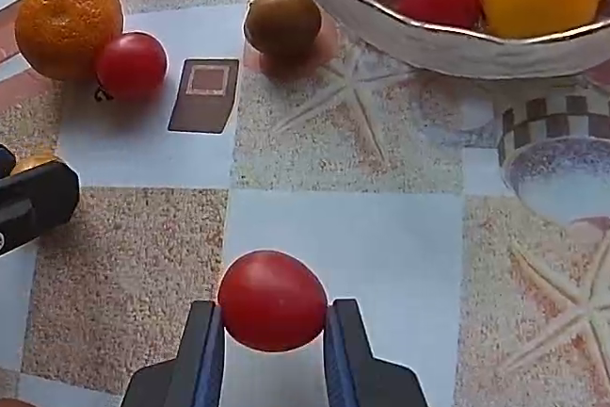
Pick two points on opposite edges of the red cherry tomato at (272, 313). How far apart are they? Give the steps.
Real span ≈ 2.3 cm
Endpoints: (272, 250), (272, 353)
Span in the image = 353 − 250 = 103 px
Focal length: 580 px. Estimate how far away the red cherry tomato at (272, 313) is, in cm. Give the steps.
Distance from the camera = focal length × real span ÷ span in the image = 580 × 2.3 ÷ 103 = 13.0 cm
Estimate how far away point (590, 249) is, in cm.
13.5
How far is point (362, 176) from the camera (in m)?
0.159
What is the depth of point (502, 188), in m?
0.147
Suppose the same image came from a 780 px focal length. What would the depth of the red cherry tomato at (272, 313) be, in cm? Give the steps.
Distance from the camera = focal length × real span ÷ span in the image = 780 × 2.3 ÷ 103 = 17.4 cm
